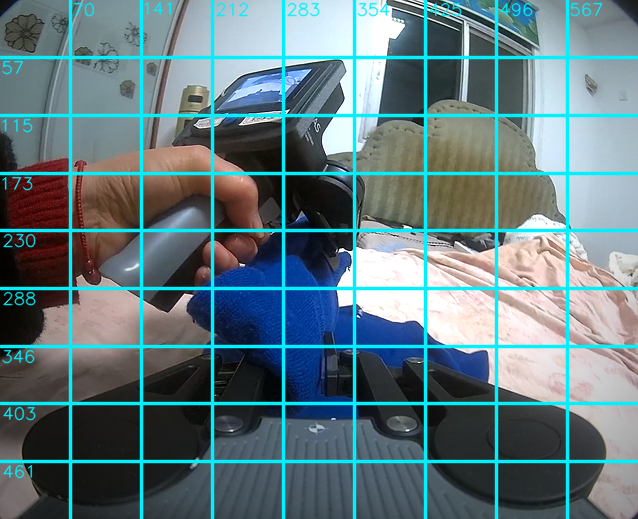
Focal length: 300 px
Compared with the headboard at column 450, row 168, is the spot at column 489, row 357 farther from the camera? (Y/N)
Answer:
N.
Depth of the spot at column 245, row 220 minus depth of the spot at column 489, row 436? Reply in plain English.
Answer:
It's 11.4 centimeters deeper.
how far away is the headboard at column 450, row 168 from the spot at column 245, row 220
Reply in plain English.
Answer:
About 157.2 centimeters.
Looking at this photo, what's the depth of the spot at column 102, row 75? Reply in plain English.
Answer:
Its depth is about 78.1 centimeters.
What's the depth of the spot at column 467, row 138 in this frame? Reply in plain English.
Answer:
137.9 centimeters or so.
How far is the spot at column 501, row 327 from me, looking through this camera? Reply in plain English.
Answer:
Roughly 39.4 centimeters from the viewpoint.
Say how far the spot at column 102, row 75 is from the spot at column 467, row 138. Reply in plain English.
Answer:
I'd say 181.4 centimeters.
